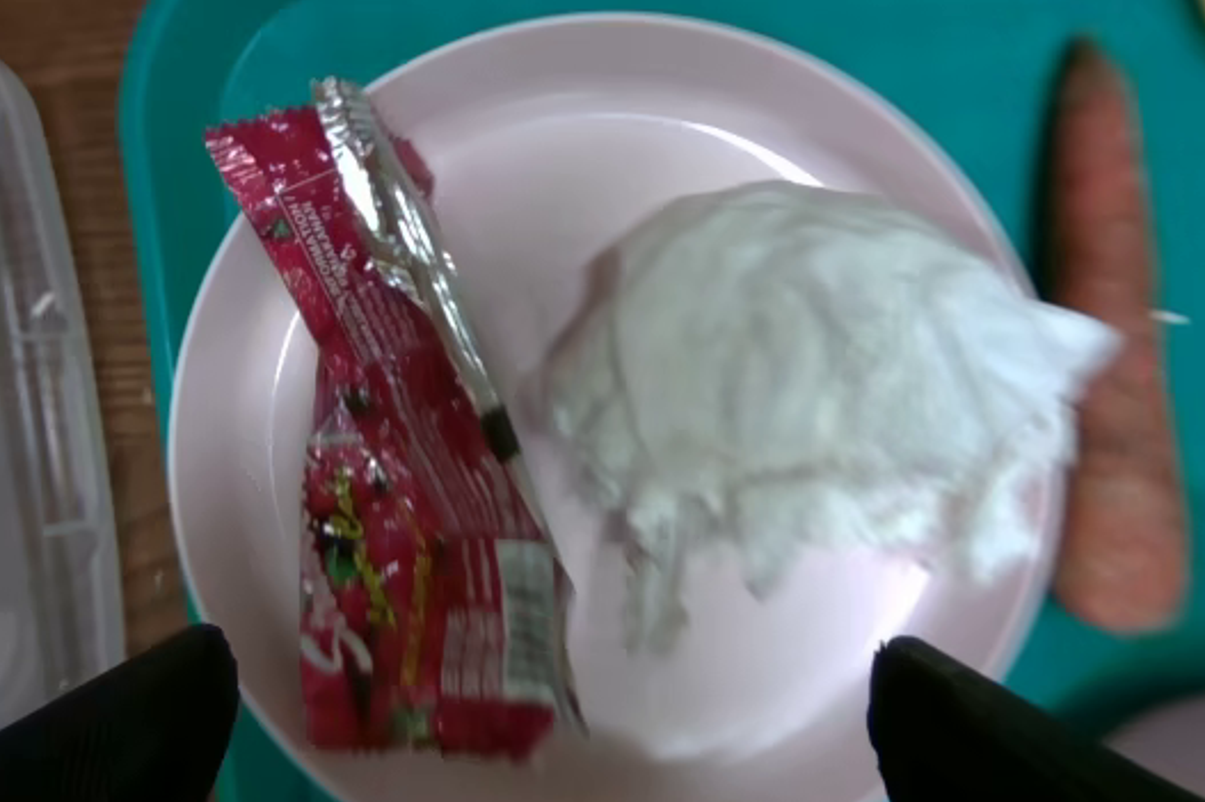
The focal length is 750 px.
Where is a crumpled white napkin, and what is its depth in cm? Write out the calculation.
Location: (806, 403)
Endpoints: (786, 180), (862, 547)
Apparent span = √((862 − 786)² + (547 − 180)²) = 375 px
Real span ≈ 7.3 cm
Depth = focal length × real span / apparent span = 750 × 7.3 / 375 = 14.6 cm
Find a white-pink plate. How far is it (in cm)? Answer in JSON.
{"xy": [739, 106], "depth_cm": 15.6}
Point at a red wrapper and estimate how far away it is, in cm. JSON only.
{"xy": [394, 517], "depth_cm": 15.8}
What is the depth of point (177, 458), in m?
0.155
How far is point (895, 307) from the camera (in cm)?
13.8
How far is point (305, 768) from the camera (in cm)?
16.1
